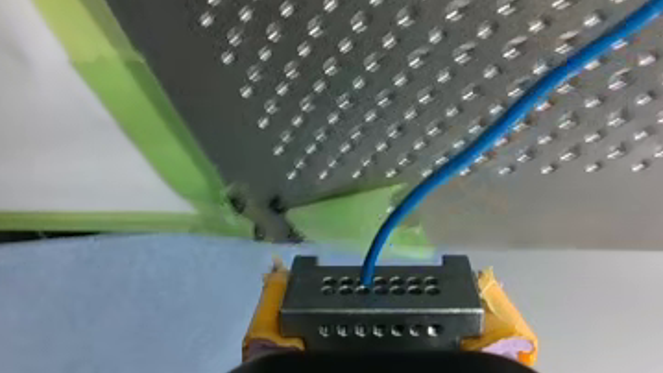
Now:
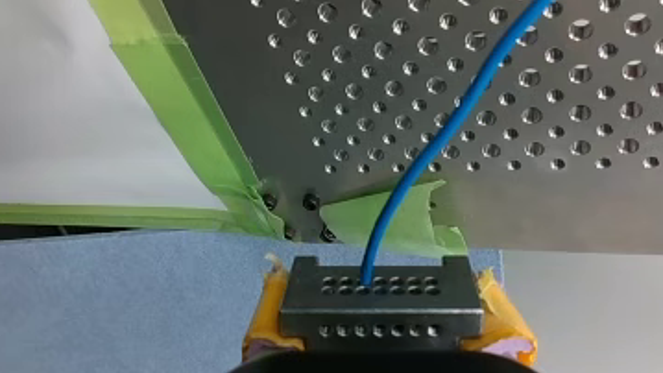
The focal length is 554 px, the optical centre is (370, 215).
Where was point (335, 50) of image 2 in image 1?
[287, 67]
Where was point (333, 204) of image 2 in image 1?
[300, 207]
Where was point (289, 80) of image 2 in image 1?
[245, 94]
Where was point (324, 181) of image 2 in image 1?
[287, 186]
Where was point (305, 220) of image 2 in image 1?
[274, 222]
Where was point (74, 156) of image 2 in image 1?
[41, 165]
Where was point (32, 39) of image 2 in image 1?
out of view
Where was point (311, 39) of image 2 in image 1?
[262, 57]
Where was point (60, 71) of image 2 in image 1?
[21, 85]
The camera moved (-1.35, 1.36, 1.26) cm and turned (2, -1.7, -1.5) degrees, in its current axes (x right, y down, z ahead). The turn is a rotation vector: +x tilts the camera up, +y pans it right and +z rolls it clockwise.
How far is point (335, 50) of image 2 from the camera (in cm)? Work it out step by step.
Same point in image 1: (287, 67)
Lens distortion: small
With the camera's turn undone = (287, 67) rotated by (-2, 1.7, 1.5) degrees = (308, 86)
Parallax in y = 86 - 50 = 36 px
Pixels from centre = 86 - 215 = -129 px
Depth = (focal length × move down - pixels from centre × move ahead) / parallax = (554 × 1.36 - (-129) × 1.26) / 36 = (753.44 - (-162.54)) / 36 = 915.98 / 36 = 25.4 cm
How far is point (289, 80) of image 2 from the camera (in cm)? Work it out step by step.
Same point in image 1: (245, 94)
Lens distortion: small
With the camera's turn undone = (245, 94) rotated by (-2, 1.7, 1.5) degrees = (266, 112)
Parallax in y = 112 - 80 = 32 px
Pixels from centre = 112 - 215 = -103 px
Depth = (focal length × move down - pixels from centre × move ahead) / parallax = (554 × 1.36 - (-103) × 1.26) / 32 = (753.44 - (-129.78)) / 32 = 883.22 / 32 = 27.6 cm
